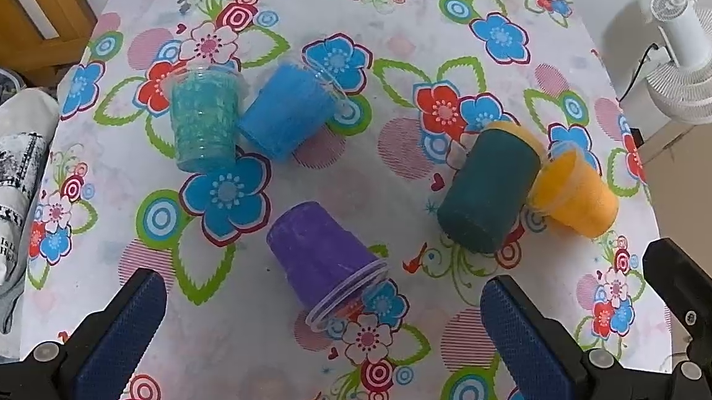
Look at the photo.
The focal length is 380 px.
Horizontally in the camera view, the space between the purple cup @ [321, 261] and the orange cup @ [577, 193] lies on which side of the purple cup @ [321, 261], right or left? right
Name the side of the blue cup @ [283, 115] where the dark teal cup @ [488, 190] isn't, right or left. left
Taking x as the pixel column, increasing rightward, which object would argmin over x return: the purple cup @ [321, 261] or the dark teal cup @ [488, 190]? the purple cup
Turn the image a quarter turn anticlockwise: which of the orange cup @ [577, 193] or the purple cup @ [321, 261] is then nearer the left-hand edge? the orange cup
Would nudging the orange cup @ [577, 193] rightward in the camera's view give it more room from the glittery teal cup @ [203, 122]? yes
Which border of the image, left or right, is nearer to the glittery teal cup @ [203, 122]? left
